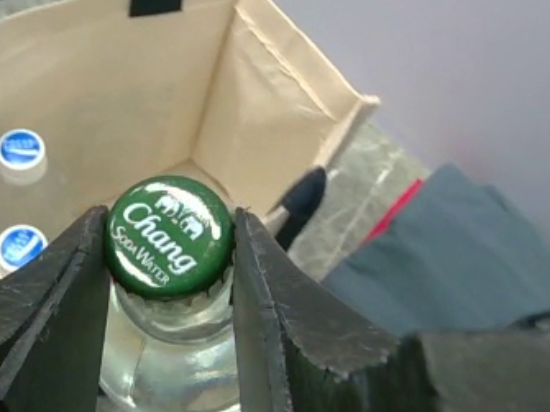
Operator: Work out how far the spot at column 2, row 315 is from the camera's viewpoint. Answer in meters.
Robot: 0.082
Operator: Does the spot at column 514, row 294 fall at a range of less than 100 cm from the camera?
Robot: yes
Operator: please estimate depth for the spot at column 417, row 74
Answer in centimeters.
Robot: 68.0
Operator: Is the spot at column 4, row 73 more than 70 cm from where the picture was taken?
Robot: no
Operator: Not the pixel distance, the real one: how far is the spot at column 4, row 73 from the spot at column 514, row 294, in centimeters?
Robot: 47.8
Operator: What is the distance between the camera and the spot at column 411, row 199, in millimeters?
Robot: 630
